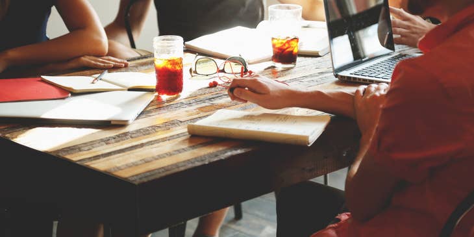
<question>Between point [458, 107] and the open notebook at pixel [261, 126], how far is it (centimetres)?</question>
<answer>39 centimeters.</answer>
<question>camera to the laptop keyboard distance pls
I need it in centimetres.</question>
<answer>203 centimeters.</answer>
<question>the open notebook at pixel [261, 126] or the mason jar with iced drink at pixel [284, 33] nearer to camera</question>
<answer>The open notebook.</answer>
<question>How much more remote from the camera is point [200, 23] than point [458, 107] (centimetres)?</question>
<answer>162 centimeters.</answer>
